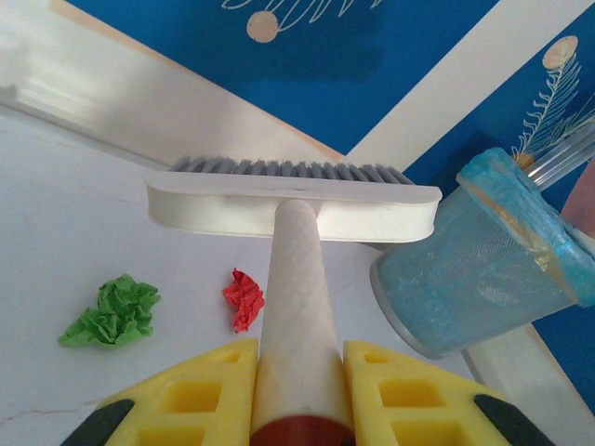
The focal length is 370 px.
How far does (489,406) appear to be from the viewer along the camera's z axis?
6.3 centimetres

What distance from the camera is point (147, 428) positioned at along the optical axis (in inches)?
2.40

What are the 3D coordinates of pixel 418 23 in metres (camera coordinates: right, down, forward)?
(0.150, -0.247, 0.449)

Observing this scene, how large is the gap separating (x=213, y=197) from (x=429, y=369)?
0.13m

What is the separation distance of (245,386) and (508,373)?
0.79m

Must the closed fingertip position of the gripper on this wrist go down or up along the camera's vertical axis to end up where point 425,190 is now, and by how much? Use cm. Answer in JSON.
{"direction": "up", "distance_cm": 5.2}

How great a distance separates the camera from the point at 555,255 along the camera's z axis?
17.48 inches

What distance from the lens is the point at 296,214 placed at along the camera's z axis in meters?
0.16

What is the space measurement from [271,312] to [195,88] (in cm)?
40.6

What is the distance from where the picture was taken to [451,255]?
21.02 inches

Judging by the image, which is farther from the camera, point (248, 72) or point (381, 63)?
point (381, 63)

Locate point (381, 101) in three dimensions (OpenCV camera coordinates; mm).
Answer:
(120, -174, 526)

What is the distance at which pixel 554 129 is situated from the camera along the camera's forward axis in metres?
0.66

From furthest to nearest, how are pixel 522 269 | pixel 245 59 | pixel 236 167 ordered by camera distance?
pixel 522 269 → pixel 245 59 → pixel 236 167

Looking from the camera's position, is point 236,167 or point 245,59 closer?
point 236,167

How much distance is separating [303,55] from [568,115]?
514mm

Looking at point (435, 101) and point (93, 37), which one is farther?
point (435, 101)

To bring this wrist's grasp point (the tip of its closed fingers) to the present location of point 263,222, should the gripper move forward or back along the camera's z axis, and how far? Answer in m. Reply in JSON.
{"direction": "forward", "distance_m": 0.089}

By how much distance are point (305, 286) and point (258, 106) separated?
16.31 inches

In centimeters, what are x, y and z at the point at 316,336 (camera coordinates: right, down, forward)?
(0.5, 2.9, 9.2)

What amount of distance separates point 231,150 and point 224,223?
36.5cm

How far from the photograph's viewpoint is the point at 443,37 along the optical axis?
47.1 centimetres

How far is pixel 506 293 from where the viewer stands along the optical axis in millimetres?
499

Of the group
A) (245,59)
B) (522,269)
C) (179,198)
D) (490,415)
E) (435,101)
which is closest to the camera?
(490,415)

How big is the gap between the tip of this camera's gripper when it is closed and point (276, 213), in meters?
0.09

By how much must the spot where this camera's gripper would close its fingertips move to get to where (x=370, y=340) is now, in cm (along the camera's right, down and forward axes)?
(10.6, 14.0, 44.8)

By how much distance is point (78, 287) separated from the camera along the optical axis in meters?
0.32
